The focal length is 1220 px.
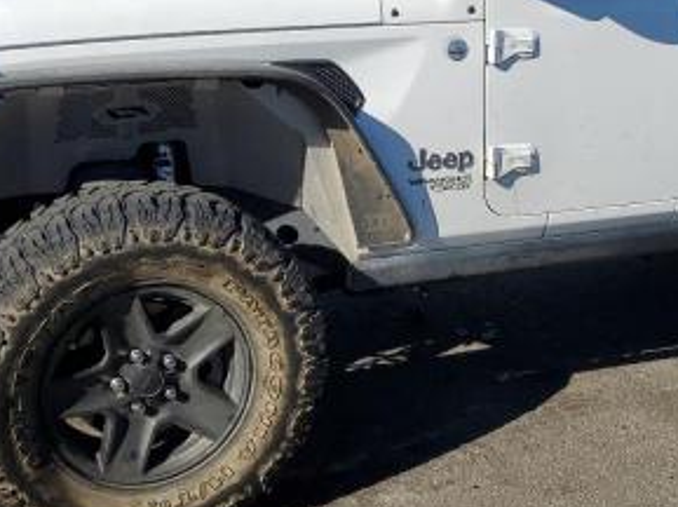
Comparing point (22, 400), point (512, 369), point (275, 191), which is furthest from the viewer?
point (512, 369)

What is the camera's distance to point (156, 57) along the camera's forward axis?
3267mm

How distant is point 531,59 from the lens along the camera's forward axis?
367cm

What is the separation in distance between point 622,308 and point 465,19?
2.31 meters

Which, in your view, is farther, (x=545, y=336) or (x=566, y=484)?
(x=545, y=336)

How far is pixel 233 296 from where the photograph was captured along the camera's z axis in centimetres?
341

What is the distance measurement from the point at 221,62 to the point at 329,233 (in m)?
0.69

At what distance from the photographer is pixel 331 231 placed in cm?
371

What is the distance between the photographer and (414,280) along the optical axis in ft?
12.0

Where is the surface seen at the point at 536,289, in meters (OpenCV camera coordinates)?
(0.93, 0.17, 5.76)

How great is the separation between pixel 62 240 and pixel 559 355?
2336mm

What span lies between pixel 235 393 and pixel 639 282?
9.47 feet

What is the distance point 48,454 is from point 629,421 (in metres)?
2.00

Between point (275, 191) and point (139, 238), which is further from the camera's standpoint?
point (275, 191)

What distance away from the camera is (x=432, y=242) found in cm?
370

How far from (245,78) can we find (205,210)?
372 millimetres

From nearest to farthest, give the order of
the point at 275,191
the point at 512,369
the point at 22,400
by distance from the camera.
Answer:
1. the point at 22,400
2. the point at 275,191
3. the point at 512,369

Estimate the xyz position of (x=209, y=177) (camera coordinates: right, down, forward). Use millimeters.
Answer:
(-411, -248, 3989)

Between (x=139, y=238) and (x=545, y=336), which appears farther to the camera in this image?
(x=545, y=336)

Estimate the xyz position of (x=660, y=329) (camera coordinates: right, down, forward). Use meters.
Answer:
(1.38, 0.33, 5.18)

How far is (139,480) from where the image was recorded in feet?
11.4

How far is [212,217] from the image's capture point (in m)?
3.36

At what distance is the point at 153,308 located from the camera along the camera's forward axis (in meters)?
3.56
